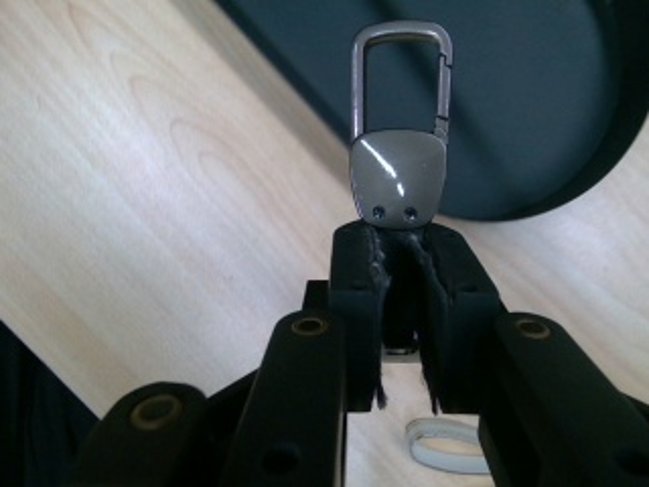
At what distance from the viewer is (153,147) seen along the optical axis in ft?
0.765

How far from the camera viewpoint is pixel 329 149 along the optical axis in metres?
0.228

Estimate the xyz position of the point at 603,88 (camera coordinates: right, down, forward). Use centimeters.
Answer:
(14.4, -8.0, 21.6)

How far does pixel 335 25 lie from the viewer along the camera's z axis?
22.2cm

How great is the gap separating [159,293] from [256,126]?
102mm

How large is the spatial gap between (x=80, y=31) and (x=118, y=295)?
13.5 cm

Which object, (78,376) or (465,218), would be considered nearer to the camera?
(465,218)

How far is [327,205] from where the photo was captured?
23.1 centimetres

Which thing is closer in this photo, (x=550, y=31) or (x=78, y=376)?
(x=550, y=31)

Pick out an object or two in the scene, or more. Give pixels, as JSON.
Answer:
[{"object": "metal carabiner clip", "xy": [398, 161]}]

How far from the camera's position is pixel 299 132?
0.229 meters

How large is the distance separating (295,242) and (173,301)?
0.237 ft

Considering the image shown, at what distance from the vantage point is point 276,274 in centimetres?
23.6

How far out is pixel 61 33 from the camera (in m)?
0.230

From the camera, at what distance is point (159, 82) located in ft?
0.754

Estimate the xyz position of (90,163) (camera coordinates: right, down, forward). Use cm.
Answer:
(-12.0, -4.1, 23.6)

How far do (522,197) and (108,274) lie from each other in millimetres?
222
